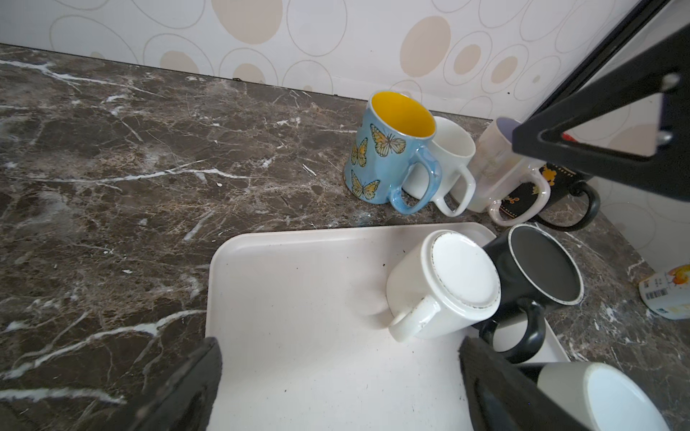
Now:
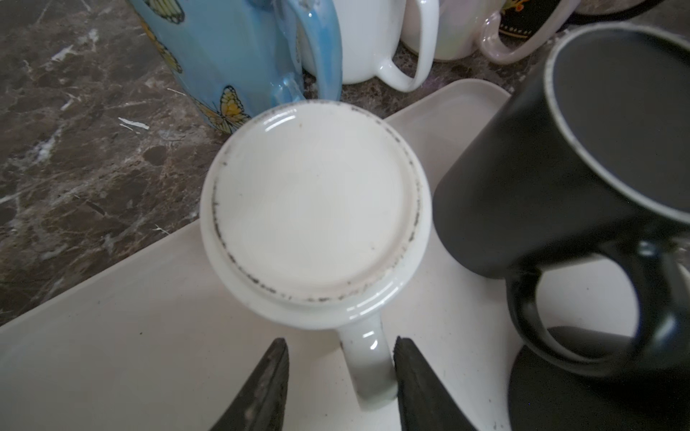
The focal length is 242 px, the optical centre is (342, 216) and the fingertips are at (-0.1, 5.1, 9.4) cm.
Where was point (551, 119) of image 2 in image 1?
[508, 249]
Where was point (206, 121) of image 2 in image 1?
[346, 185]
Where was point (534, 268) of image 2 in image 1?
[496, 320]
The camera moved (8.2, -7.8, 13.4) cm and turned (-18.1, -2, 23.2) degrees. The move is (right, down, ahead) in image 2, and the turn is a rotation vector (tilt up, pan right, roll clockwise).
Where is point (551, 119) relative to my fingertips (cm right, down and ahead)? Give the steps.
Match in image 1: (508, 249)
Lens distortion: small
With the camera's turn undone = (508, 249) rotated by (18.1, 2, -23.2) degrees = (513, 98)
Disparity in x = 513 - 551 = -38 px
Pixels from centre = 513 - 342 = 171 px
Depth = (focal length · move right - pixels from centre · move ahead) / disparity = (242 · 8.2 - 171 · 13.4) / (-38) = (1984.4 - 2291.4) / (-38) = -307 / (-38) = 8.1 cm
Right of the camera ≈ 7.0 cm
Down from the camera ≈ -3.1 cm
From the fingertips = (right, down, depth) - fingertips = (7.0, -3.1, 8.1) - (-0.1, 5.1, 9.4) = (7.1, -8.2, -1.3) cm
Would closing now pinch that exact spot? no
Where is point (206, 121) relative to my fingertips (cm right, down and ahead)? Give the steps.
Match in image 1: (346, 185)
Lens distortion: small
With the camera's turn undone = (346, 185) rotated by (18.1, 2, -23.2) degrees = (325, 103)
Disparity in x = 325 - 206 = 119 px
Pixels from centre = 325 - 342 = -17 px
Depth = (focal length · move right - pixels from centre · move ahead) / disparity = (242 · 8.2 - (-17) · 13.4) / 119 = (1984.4 - (-227.8)) / 119 = 2212.2 / 119 = 18.6 cm
Right of the camera ≈ -10.5 cm
Down from the camera ≈ -6.8 cm
From the fingertips = (right, down, depth) - fingertips = (-10.5, -6.8, 18.6) - (-0.1, 5.1, 9.4) = (-10.4, -11.9, 9.2) cm
Would closing now pinch that exact spot? no
